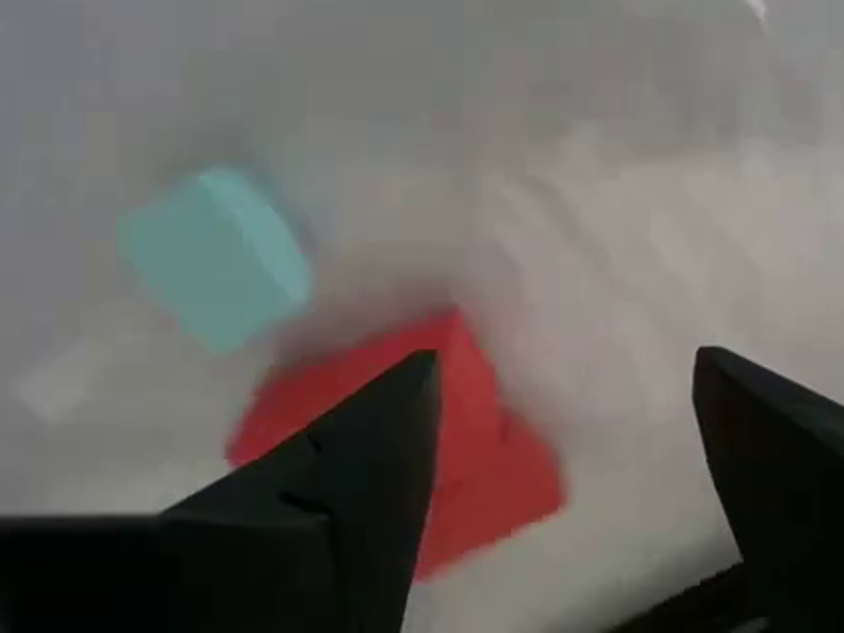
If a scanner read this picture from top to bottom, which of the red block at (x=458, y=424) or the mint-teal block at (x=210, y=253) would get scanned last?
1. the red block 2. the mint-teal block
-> 1
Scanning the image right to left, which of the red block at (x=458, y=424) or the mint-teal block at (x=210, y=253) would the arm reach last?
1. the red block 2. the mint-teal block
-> 2
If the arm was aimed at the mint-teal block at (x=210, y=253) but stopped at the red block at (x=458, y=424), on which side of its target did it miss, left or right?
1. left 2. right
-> 2
